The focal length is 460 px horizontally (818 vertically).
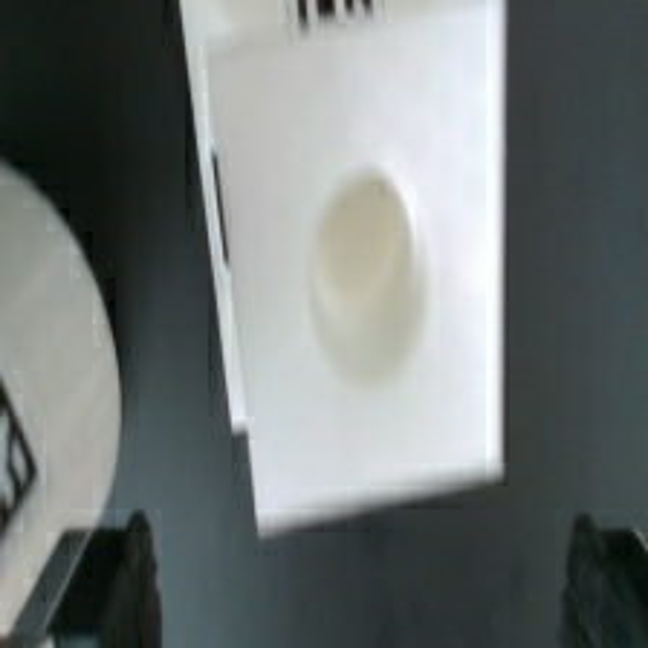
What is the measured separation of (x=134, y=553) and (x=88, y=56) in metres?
0.11

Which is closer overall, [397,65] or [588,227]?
[397,65]

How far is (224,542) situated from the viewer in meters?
0.19

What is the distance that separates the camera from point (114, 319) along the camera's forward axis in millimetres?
164

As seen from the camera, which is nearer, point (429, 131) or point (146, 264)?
point (429, 131)

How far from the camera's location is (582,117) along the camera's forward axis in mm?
162

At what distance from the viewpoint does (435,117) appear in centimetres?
9.9

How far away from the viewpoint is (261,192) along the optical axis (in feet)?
0.33

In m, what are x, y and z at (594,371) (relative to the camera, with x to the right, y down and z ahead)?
(0.106, 0.012, 0.184)

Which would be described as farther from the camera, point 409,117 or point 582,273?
point 582,273

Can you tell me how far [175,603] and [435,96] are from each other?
0.515 feet

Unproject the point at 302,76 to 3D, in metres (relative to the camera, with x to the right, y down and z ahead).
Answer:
(-0.006, -0.029, 0.097)

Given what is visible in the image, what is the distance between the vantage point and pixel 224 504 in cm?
18.3

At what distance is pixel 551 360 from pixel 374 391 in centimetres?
10.3

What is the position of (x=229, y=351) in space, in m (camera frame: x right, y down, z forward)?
(-0.037, 0.007, 0.170)

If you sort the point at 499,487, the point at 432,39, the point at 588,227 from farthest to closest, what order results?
1. the point at 499,487
2. the point at 588,227
3. the point at 432,39

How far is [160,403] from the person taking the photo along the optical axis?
172mm

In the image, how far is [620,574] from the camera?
7.2 centimetres

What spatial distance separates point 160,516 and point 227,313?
0.06m

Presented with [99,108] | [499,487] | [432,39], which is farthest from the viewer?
[499,487]

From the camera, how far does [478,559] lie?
19.8cm

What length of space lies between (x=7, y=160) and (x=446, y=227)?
142 mm

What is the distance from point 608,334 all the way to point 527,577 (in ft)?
0.22
